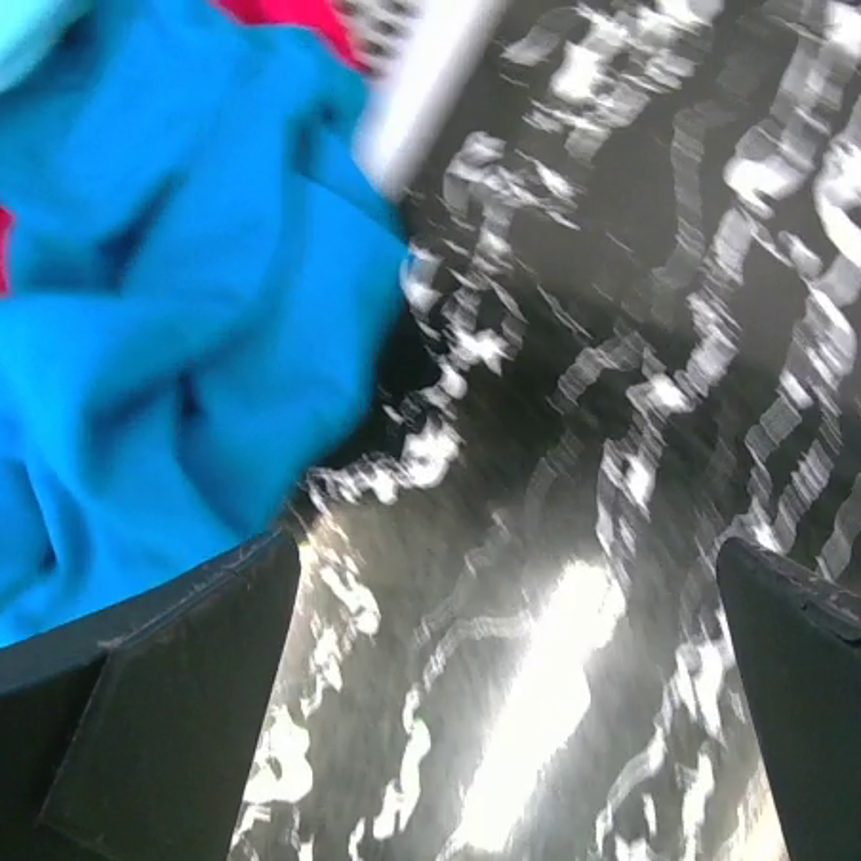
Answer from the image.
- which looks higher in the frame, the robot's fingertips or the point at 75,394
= the point at 75,394
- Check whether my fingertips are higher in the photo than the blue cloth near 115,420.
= no
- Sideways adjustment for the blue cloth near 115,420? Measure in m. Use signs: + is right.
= -0.094
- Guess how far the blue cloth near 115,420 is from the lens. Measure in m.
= 0.175
